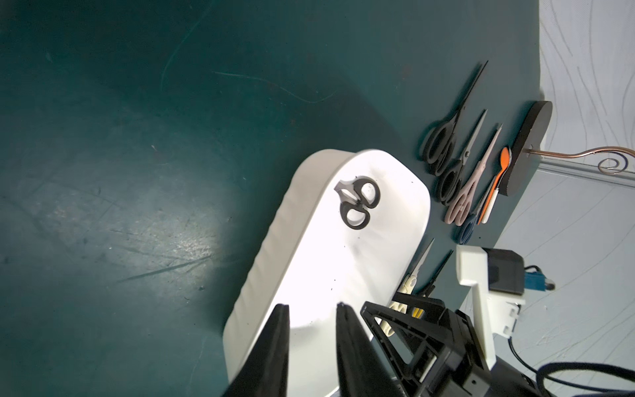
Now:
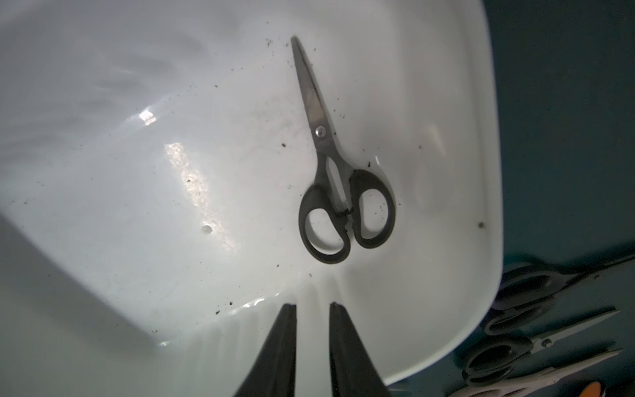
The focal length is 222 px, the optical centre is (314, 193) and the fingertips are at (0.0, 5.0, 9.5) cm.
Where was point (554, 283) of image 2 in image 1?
[449, 127]
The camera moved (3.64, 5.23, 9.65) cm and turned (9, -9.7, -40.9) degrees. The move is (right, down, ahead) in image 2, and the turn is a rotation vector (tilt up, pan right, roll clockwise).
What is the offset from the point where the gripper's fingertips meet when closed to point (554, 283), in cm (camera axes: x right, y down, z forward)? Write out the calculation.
Match in image 1: (449, 127)
Lens distortion: small, but non-square pixels can throw off triangulation
Depth ≈ 18.3 cm
Right of the camera ≈ 19.8 cm
Down from the camera ≈ 7.0 cm
Offset = (right, down, depth) − fingertips = (19.8, 7.0, 18.3) − (0.0, 5.0, 9.5) = (19.8, 2.0, 8.8) cm
Between the fingers? no
